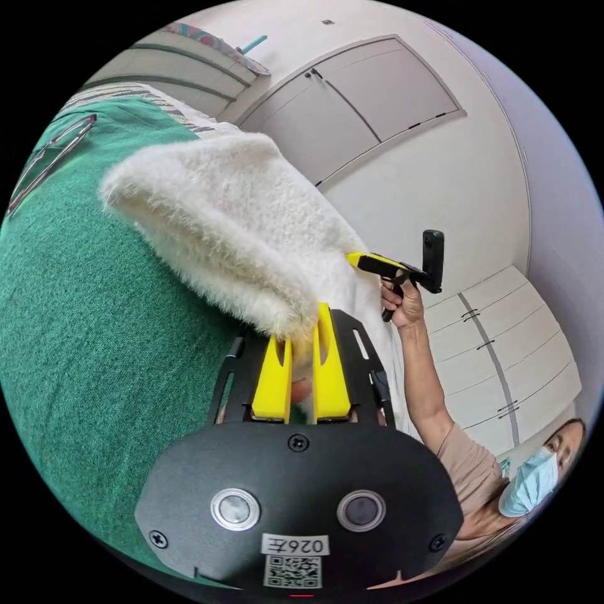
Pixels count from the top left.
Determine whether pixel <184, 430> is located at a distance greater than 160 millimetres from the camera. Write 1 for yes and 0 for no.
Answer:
0
